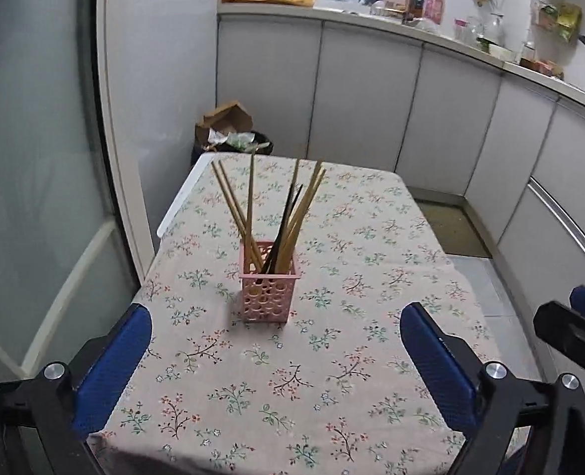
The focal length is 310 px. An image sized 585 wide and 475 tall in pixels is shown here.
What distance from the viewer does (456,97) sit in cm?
105.9

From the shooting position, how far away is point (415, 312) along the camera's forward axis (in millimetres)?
103

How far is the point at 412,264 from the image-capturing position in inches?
22.95

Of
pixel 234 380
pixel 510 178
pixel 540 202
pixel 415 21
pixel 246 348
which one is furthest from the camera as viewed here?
pixel 415 21

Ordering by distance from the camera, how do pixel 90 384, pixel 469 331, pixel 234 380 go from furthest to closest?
pixel 469 331
pixel 234 380
pixel 90 384

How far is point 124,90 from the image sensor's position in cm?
32.4

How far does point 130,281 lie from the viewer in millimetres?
452

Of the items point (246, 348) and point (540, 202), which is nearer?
point (246, 348)

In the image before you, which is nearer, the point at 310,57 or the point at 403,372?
the point at 403,372

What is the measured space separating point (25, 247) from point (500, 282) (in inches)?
53.61

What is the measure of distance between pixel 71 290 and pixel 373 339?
415 mm

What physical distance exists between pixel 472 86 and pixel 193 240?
1229mm

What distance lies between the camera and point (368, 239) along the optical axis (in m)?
0.630

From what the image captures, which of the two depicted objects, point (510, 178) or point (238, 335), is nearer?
point (238, 335)

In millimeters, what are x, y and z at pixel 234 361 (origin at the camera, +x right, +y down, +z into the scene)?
(-75, 166, 382)

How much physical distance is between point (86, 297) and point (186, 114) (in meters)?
0.733

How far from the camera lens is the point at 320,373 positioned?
0.383 metres

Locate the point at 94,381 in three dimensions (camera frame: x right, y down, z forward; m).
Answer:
(-0.057, 0.043, 0.070)

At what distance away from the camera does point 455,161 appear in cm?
123.9

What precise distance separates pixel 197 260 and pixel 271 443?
0.332m

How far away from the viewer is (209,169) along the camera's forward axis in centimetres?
76.7

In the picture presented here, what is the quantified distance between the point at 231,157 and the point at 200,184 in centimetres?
17.7

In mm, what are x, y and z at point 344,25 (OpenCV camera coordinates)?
(204, -781, 934)
